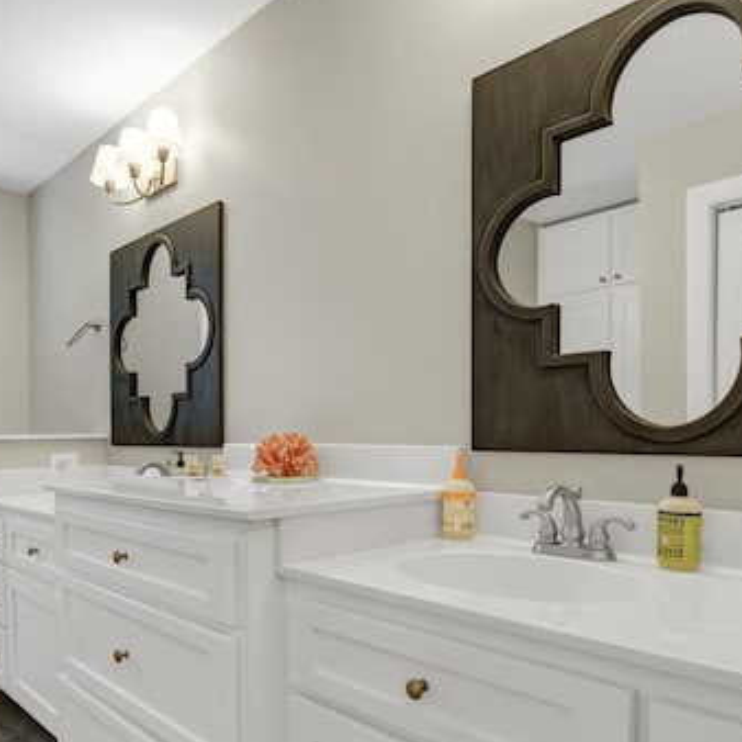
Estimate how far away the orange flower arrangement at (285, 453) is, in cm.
178.1
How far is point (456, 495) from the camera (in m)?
1.463
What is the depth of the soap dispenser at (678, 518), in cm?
115.5
